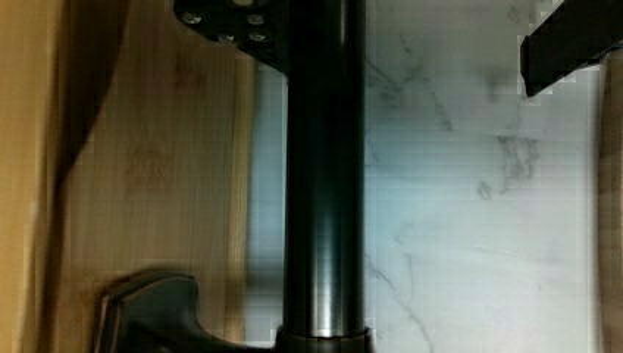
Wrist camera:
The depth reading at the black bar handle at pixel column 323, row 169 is 11.0 centimeters.
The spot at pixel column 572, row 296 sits 18.5 centimeters from the camera.
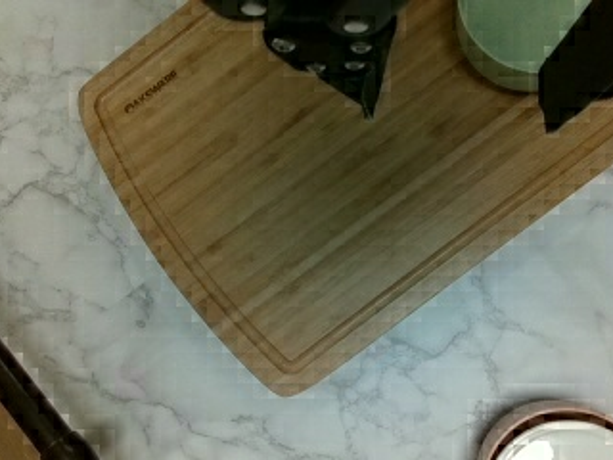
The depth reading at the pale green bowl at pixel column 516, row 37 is 39.9 centimeters.
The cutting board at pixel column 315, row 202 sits 44.1 centimeters from the camera.
